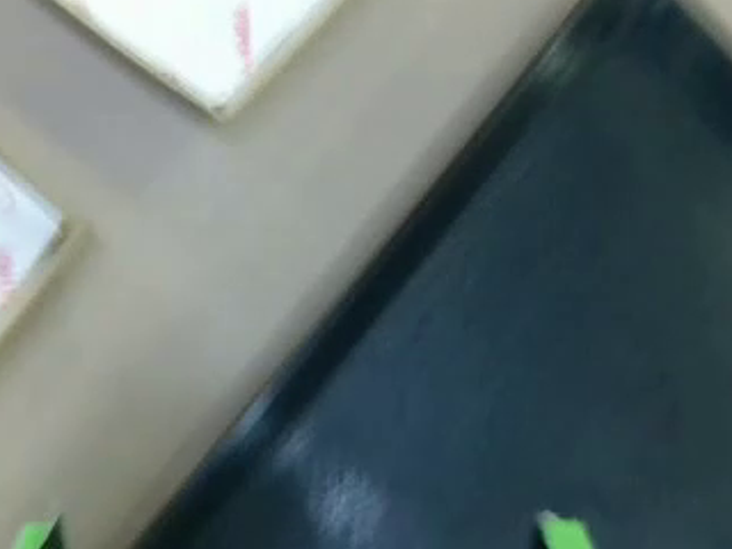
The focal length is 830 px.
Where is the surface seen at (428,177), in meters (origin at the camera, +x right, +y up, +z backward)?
(0.024, 0.036, -0.307)

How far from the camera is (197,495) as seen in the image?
26.1 centimetres

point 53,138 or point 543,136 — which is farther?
point 543,136

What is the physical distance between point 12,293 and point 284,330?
0.316 ft

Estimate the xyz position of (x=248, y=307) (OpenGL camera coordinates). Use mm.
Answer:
(-41, -12, -288)

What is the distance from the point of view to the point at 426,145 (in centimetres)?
30.8

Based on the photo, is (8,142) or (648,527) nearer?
(8,142)

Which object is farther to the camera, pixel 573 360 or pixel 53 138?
pixel 573 360

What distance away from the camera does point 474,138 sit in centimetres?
29.0

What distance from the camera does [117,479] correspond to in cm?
27.2

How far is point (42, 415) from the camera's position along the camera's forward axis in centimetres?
26.7

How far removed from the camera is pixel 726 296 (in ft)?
1.095

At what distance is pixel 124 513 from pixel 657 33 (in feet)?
0.930

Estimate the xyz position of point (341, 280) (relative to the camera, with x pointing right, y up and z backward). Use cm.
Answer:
(-0.8, -0.2, -29.6)

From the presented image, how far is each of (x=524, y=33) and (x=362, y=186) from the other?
9.4 cm

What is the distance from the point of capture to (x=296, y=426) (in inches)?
11.20

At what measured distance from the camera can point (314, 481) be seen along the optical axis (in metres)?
0.285

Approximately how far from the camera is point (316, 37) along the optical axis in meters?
0.301

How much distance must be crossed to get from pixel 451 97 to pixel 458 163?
35 millimetres

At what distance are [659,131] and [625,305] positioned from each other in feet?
0.249

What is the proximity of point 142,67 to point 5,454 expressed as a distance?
0.477 feet
